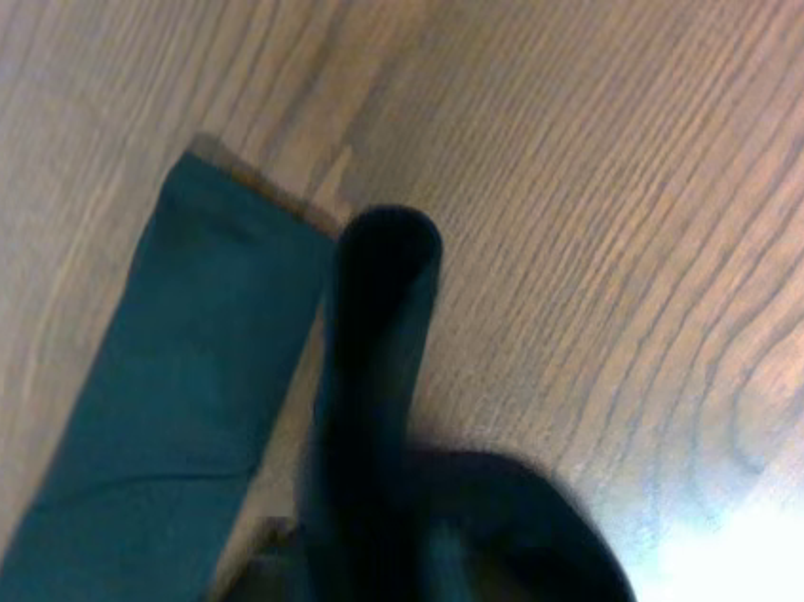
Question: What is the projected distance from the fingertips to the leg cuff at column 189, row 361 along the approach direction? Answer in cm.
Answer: about 18.2 cm

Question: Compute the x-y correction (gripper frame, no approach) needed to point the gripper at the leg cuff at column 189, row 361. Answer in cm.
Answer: 8.1 cm left; 5.6 cm down

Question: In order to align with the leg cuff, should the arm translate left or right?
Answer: left

